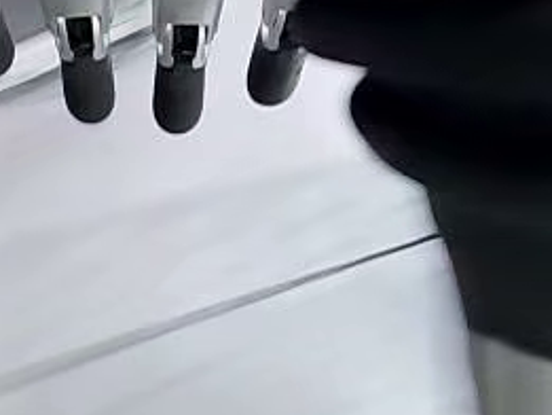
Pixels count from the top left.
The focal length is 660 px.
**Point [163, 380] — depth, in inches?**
29.4 inches

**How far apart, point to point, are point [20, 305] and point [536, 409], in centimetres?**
77.3 centimetres

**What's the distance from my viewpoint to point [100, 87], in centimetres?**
16.9 centimetres

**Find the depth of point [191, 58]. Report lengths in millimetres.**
159 millimetres

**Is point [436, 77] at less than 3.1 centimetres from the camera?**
No

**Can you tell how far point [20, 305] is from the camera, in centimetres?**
80.1 centimetres

